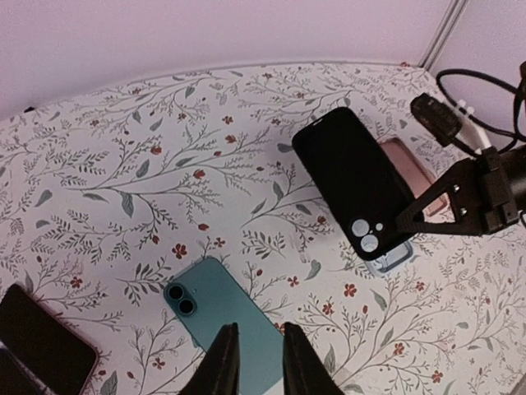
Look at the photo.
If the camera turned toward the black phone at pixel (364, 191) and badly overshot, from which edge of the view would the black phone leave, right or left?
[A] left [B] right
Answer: [A]
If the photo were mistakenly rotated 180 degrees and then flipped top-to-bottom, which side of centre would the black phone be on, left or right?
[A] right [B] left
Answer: [B]
